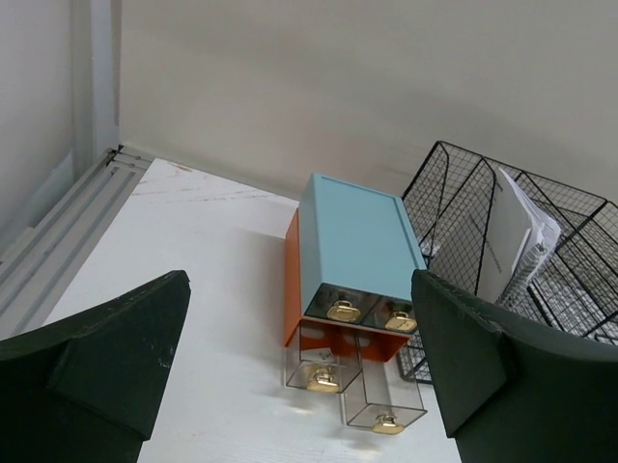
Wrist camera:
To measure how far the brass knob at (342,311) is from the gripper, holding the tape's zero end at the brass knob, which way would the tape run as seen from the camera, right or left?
left
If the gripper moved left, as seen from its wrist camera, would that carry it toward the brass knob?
no
